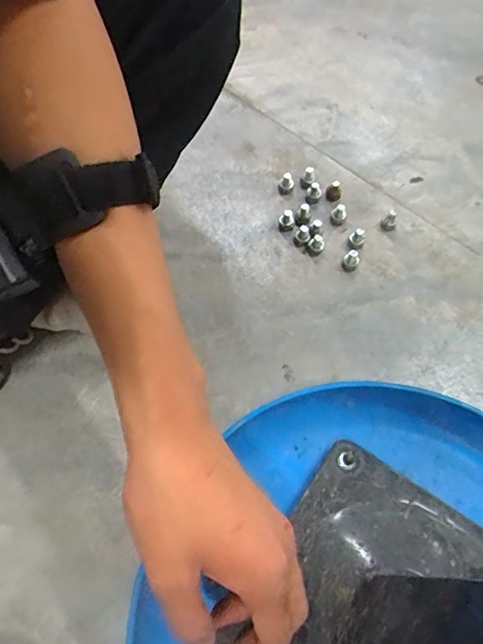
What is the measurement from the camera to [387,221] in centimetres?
43.3

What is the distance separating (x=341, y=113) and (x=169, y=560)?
47.3 cm

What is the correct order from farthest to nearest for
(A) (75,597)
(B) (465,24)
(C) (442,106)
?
(B) (465,24)
(C) (442,106)
(A) (75,597)

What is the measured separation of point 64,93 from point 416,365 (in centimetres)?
30.3

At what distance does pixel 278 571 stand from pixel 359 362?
197mm

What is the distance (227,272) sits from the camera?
0.412 meters

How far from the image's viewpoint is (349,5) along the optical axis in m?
0.628

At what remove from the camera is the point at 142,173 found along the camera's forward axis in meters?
0.230

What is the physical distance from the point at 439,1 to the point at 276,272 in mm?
480

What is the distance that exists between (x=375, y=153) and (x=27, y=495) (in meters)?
0.437

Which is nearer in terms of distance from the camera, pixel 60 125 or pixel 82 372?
pixel 60 125

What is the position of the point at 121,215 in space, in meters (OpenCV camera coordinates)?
(-0.057, -0.050, 0.224)

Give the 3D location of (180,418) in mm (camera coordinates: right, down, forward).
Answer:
(-28, 45, 220)

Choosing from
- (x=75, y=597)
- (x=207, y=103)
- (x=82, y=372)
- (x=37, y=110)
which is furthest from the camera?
(x=82, y=372)

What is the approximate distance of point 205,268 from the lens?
1.354ft

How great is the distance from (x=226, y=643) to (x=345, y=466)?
0.123 metres

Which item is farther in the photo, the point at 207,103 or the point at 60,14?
the point at 207,103

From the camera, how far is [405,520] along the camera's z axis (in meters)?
0.293

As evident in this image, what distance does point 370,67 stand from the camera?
55.0cm

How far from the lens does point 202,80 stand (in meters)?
0.312

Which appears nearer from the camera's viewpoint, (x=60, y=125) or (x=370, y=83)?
(x=60, y=125)

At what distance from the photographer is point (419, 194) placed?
46.0 centimetres

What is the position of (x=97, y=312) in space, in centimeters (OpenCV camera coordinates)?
(-6.9, -0.4, 22.6)
